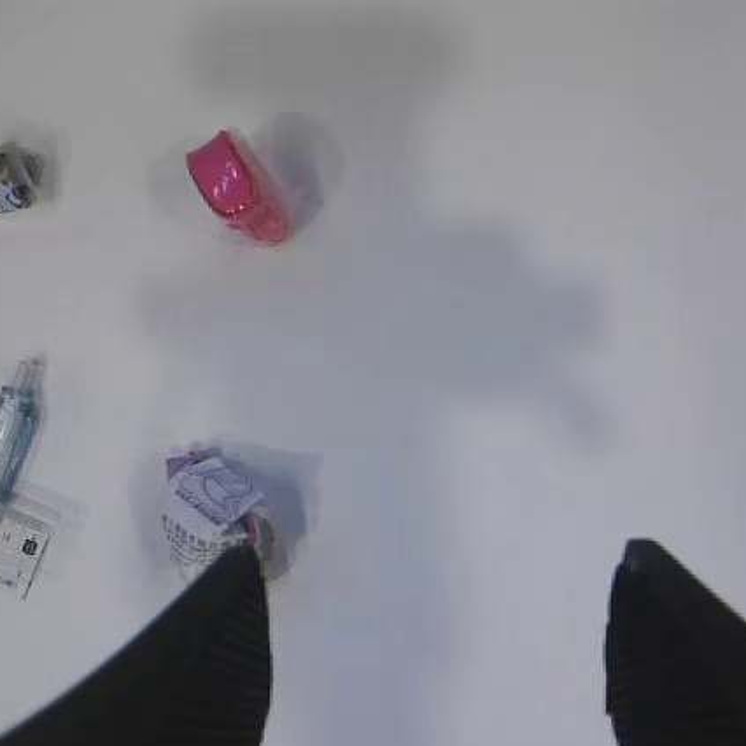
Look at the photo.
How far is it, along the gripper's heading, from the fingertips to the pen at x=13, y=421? That'd be 19.7 centimeters.
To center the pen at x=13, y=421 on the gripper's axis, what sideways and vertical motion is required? It's 15.4 centimeters to the left and 7.4 centimeters down in the gripper's frame.
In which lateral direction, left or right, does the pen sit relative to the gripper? The answer is left.
